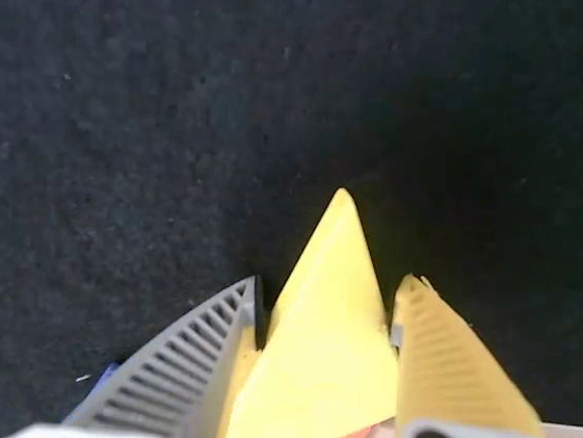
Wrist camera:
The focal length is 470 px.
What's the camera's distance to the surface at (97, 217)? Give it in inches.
4.7 in.
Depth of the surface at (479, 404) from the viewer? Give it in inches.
3.4 in.
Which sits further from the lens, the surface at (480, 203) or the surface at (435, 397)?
The surface at (480, 203).
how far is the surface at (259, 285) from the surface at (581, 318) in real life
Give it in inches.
3.4 in.
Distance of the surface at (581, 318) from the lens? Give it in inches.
4.9 in.
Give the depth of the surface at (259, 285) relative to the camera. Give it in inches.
4.9 in.
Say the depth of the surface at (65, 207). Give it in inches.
4.7 in.
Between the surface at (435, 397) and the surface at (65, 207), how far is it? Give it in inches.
3.8 in.
